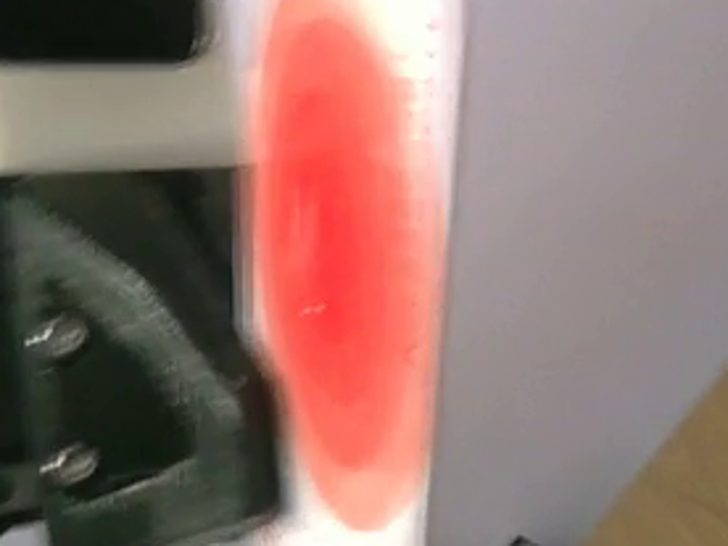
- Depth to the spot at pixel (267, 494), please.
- 11.8 cm
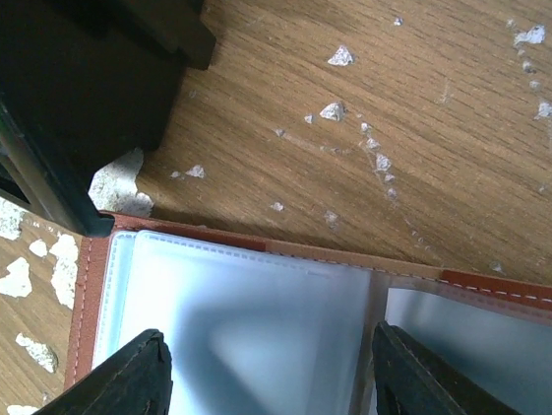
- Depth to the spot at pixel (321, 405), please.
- 9.9 cm
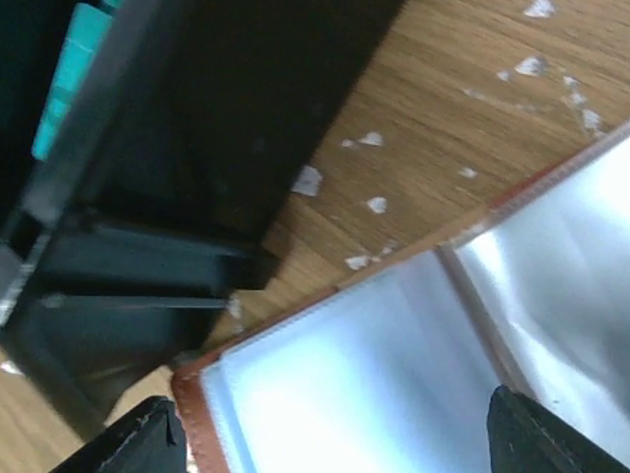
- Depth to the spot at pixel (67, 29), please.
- 19.3 cm
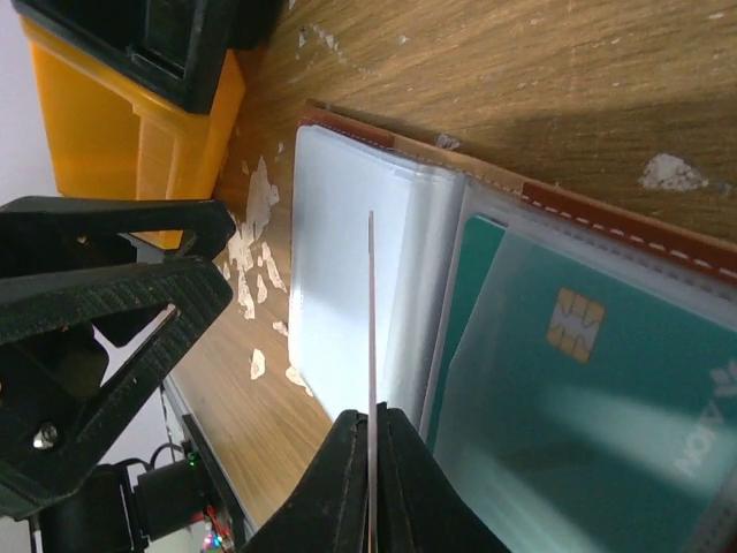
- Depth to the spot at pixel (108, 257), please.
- 19.2 cm
